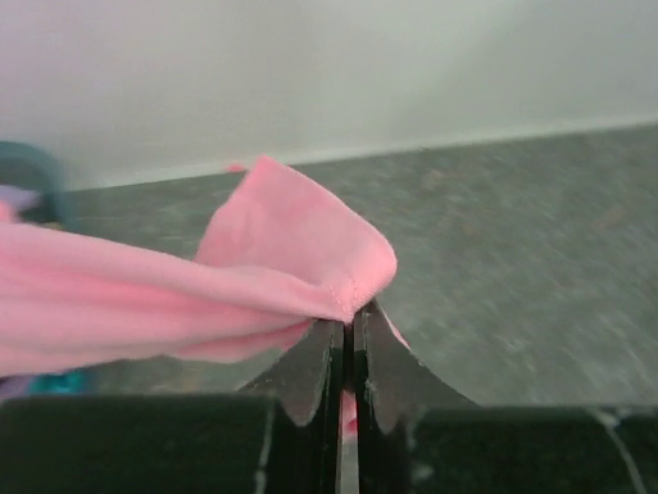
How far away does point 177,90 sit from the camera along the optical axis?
0.546 m

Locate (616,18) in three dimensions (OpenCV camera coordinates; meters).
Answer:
(0.355, -0.282, 0.592)

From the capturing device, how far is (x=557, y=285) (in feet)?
2.044

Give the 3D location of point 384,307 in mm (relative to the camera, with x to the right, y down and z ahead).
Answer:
(65, 70, 587)

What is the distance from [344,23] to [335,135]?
6.68 inches

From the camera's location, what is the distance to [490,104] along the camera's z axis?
0.680m

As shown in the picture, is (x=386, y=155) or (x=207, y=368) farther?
(x=386, y=155)

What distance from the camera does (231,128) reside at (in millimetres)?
613

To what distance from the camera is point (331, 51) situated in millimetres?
547

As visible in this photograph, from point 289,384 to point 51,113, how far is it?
56.0cm

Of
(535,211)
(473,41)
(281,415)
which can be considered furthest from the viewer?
(535,211)

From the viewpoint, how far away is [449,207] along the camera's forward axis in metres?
0.666

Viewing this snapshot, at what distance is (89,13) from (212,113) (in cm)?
16.4

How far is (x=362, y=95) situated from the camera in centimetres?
61.3

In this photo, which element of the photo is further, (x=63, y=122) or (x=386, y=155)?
(x=386, y=155)

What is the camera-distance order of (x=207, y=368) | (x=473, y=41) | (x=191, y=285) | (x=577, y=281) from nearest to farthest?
(x=191, y=285) → (x=207, y=368) → (x=473, y=41) → (x=577, y=281)

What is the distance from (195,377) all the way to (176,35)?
34.3 centimetres

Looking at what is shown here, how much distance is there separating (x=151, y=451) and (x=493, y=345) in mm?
588

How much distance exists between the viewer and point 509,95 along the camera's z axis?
2.208 feet

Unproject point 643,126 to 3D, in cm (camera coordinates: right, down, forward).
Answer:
(51.1, -19.6, 78.2)

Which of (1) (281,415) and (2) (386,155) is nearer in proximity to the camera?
(1) (281,415)

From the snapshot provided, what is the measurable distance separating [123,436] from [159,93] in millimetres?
567

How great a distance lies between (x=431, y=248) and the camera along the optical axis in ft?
2.073
